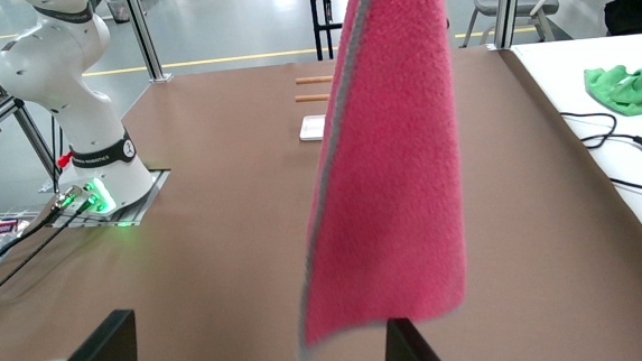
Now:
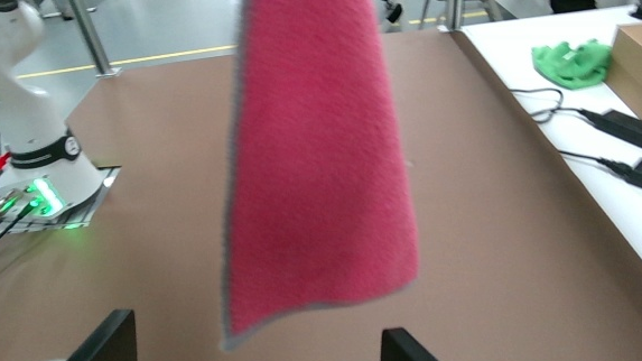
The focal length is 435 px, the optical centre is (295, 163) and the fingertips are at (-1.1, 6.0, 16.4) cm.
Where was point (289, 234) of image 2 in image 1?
[359, 258]
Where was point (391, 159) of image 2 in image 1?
[455, 195]
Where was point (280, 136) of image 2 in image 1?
[364, 173]
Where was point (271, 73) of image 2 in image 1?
[363, 120]
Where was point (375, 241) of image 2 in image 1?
[434, 268]
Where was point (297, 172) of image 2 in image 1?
[375, 204]
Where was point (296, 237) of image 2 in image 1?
[365, 261]
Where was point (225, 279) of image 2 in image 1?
[304, 296]
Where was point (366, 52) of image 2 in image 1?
[444, 103]
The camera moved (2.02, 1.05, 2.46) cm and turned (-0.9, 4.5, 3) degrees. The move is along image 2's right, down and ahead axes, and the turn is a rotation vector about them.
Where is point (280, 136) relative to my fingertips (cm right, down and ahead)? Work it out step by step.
In image 1: (364, 173)
Lens distortion: small
With the camera's turn undone = (364, 173) rotated by (0.9, -4.5, -3) degrees = (330, 163)
Parallax in x = 330 - 280 = 50 px
Pixels from centre = 330 - 295 = 35 px
Depth = (focal length × move right - pixels from centre × move ahead) / parallax = (435 × 2.02 - 35 × 2.46) / 50 = (878.7 - 86.1) / 50 = 792.6 / 50 = 15.9 cm
Right of the camera = (x - centre x) × depth / focal length = (280 - 295) × 15.9 / 435 = -0.5 cm
Down from the camera = (y - centre y) × depth / focal length = (136 - 163) × 15.9 / 435 = -1.0 cm
From the fingertips = (right, down, depth) - fingertips = (-0.5, -1.0, 15.9) - (-1.1, 6.0, 16.4) = (0.6, -7.0, -0.5) cm
Would the fingertips close on that exact spot? no
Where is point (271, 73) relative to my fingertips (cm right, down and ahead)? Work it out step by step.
In image 1: (363, 120)
Lens distortion: small
With the camera's turn undone = (363, 120) rotated by (0.9, -4.5, -3) degrees = (326, 111)
Parallax in x = 326 - 271 = 55 px
Pixels from centre = 326 - 295 = 31 px
Depth = (focal length × move right - pixels from centre × move ahead) / parallax = (435 × 2.02 - 31 × 2.46) / 55 = (878.7 - 76.26) / 55 = 802.44 / 55 = 14.6 cm
Right of the camera = (x - centre x) × depth / focal length = (271 - 295) × 14.6 / 435 = -0.8 cm
Down from the camera = (y - centre y) × depth / focal length = (73 - 163) × 14.6 / 435 = -3.0 cm
From the fingertips = (right, down, depth) - fingertips = (-0.8, -3.0, 14.6) - (-1.1, 6.0, 16.4) = (0.3, -9.0, -1.8) cm
Would the fingertips close on that exact spot? no
